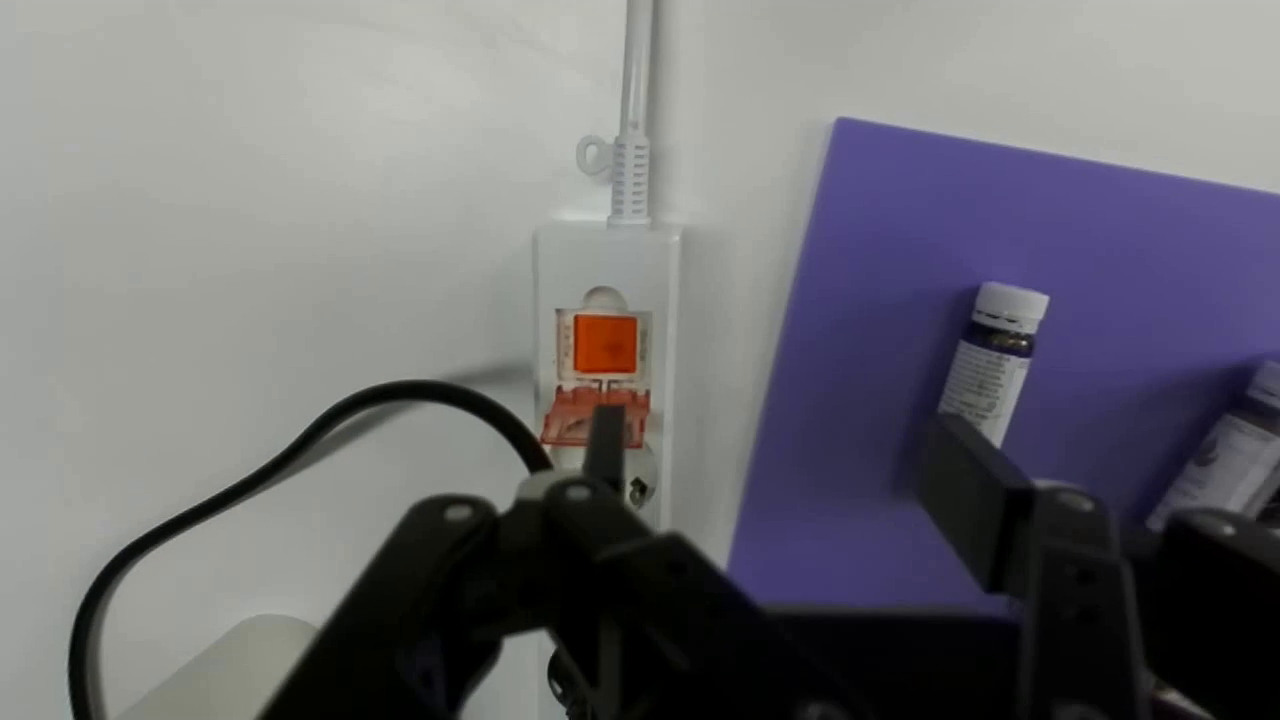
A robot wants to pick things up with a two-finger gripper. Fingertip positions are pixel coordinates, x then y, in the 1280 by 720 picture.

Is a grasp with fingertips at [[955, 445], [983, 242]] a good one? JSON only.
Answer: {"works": true}

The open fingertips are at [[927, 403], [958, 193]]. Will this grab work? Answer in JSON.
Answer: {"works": false, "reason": "slips"}

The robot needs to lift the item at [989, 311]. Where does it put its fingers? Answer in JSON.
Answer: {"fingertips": [[925, 334], [1042, 358]]}

